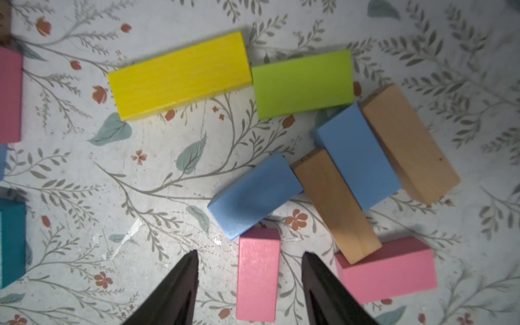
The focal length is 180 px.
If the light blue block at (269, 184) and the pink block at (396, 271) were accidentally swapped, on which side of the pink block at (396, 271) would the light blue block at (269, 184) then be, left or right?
right

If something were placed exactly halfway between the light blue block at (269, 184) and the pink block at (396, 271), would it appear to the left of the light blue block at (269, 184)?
no

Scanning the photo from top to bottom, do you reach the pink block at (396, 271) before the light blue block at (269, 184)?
no

